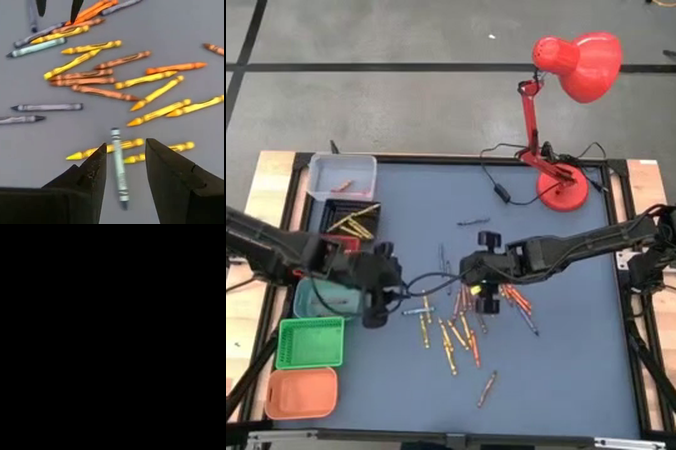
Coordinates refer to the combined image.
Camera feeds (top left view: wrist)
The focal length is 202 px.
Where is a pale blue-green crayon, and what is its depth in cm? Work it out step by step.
Location: (117, 163)
Edge pixels: (114, 127), (125, 209)
Size in pixels = √((125 - 114)² + (209 - 127)²) = 83 px
Actual size ≈ 9.0 cm
Depth = focal length × actual size / size in pixels = 202 × 9.0 / 83 = 21.9 cm
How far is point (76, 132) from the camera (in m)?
0.25
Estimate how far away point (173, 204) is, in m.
0.07
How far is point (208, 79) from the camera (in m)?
0.29
